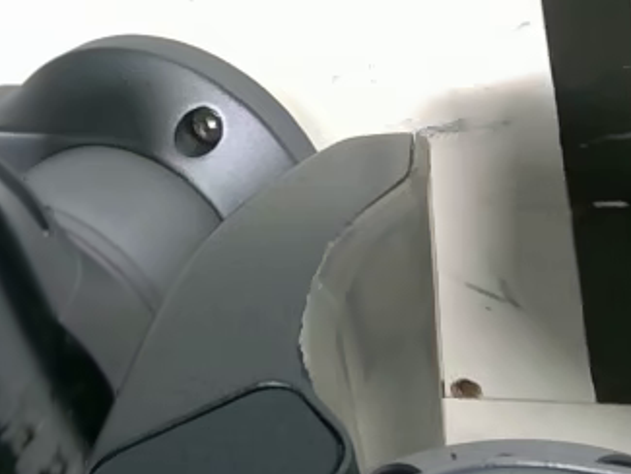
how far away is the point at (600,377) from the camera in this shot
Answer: 21.4 cm
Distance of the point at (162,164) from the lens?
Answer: 20.2 cm
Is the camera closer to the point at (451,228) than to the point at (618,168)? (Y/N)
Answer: N
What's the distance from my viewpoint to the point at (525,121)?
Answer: 18.1 cm
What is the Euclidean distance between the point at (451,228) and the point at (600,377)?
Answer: 6.4 cm
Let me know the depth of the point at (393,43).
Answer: 18.3 cm
